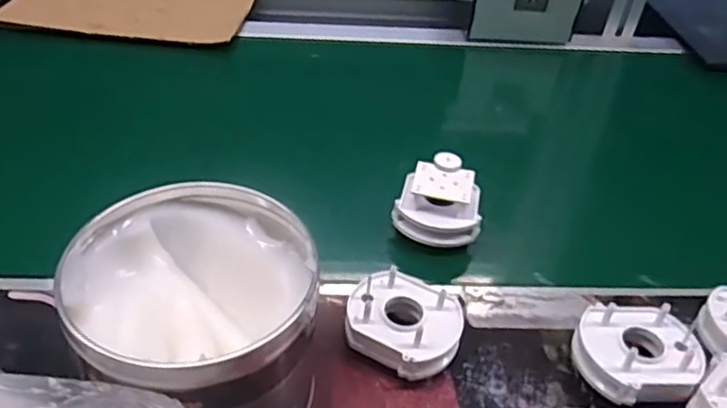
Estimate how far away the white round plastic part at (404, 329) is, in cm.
41.0
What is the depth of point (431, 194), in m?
0.479
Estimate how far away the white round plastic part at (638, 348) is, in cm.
40.0
